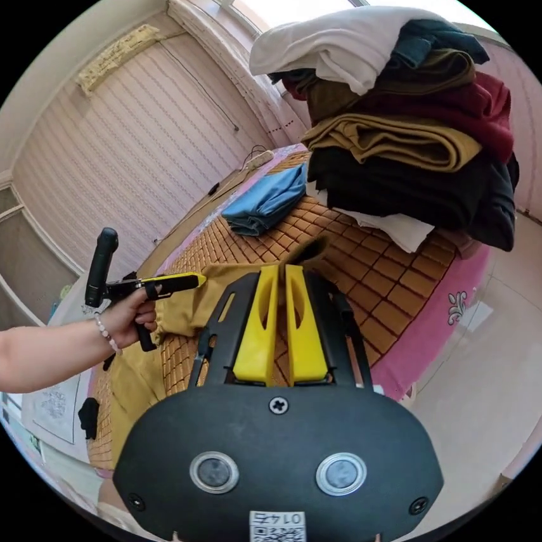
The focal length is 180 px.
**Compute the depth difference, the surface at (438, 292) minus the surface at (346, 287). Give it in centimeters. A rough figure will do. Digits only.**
-8

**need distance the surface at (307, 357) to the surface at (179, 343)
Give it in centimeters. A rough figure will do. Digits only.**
39

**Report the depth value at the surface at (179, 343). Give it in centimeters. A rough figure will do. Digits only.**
36

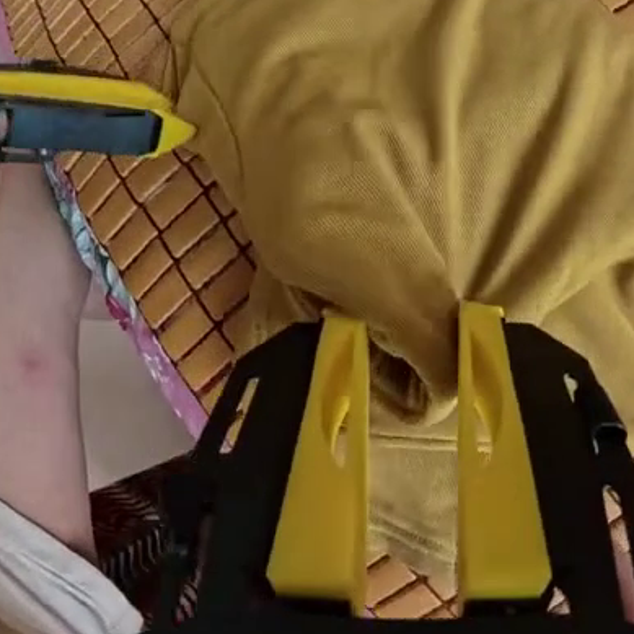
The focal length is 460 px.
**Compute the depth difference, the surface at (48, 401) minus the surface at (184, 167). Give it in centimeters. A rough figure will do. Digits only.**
4

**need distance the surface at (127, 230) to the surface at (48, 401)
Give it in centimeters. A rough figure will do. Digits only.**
14

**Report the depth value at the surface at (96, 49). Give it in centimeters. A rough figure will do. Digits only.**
30

